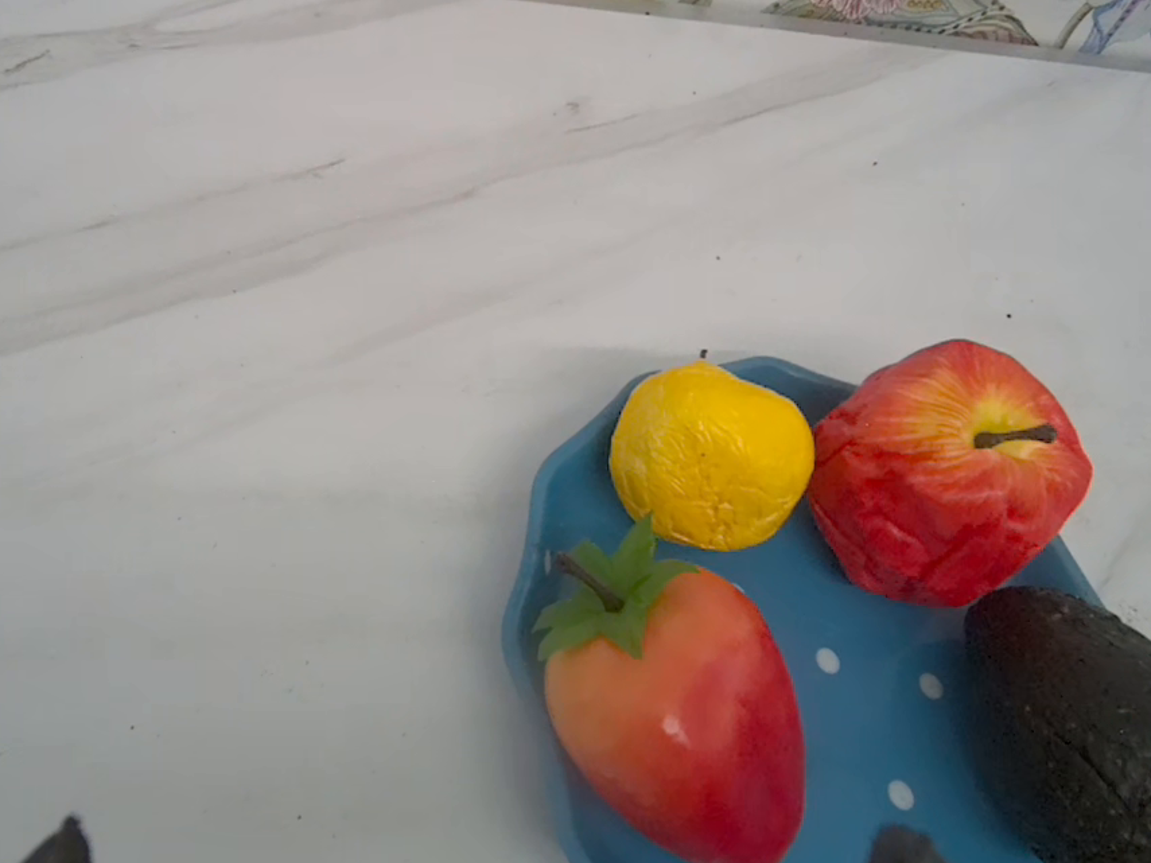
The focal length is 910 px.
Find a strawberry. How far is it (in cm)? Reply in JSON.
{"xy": [679, 729], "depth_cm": 20.5}
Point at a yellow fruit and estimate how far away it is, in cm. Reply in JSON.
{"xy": [711, 458], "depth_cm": 24.9}
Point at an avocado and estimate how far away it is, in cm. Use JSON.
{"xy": [1107, 751], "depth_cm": 21.8}
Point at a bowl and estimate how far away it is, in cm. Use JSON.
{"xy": [882, 700], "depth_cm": 27.0}
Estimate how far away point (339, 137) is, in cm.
38.1
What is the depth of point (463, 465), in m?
0.300
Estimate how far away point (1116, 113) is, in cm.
50.8
